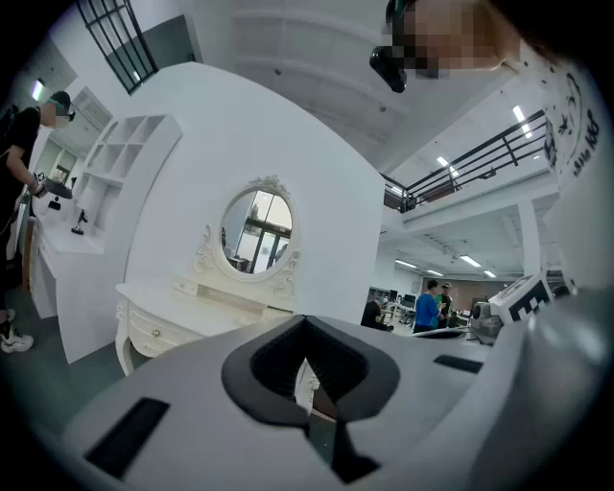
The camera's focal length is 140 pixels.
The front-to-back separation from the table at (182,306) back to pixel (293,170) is 459 millimetres.
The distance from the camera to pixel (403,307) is 5199 millimetres.
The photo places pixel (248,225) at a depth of 892 millimetres.
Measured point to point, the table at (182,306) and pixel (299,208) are 852 millimetres apart.
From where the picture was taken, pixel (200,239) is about 782 millimetres away.
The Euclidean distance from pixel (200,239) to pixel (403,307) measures 7008 millimetres.
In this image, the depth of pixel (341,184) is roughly 1050 millimetres.
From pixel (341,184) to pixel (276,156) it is 523 millimetres.
